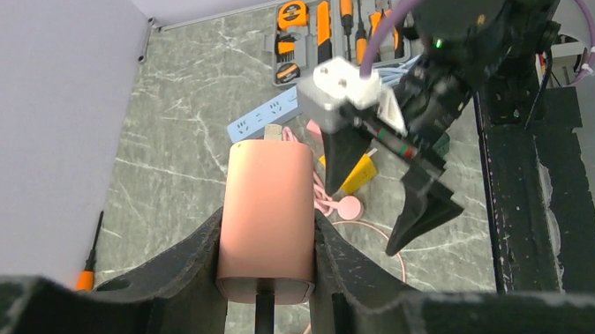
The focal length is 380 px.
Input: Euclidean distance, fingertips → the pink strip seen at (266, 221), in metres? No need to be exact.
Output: 0.04 m
